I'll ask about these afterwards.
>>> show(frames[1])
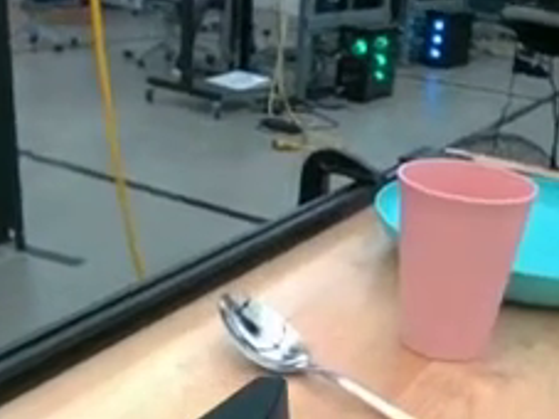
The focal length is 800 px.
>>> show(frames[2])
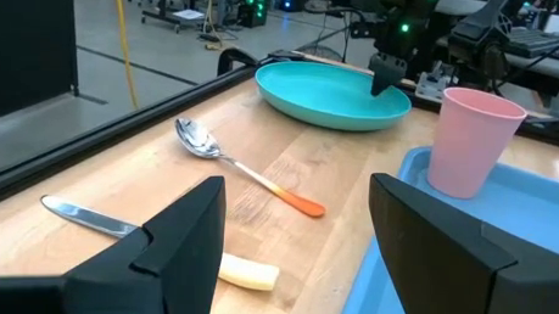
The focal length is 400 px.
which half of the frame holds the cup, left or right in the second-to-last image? right
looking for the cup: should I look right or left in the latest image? right
